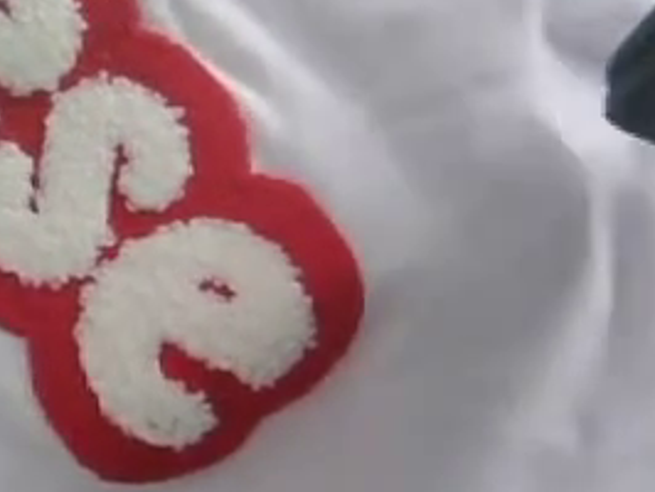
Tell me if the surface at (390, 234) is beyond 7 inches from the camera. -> Yes.
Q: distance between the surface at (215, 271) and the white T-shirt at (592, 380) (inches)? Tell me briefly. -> Roughly 2.9 inches.
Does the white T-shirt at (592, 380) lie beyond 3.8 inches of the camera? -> Yes.
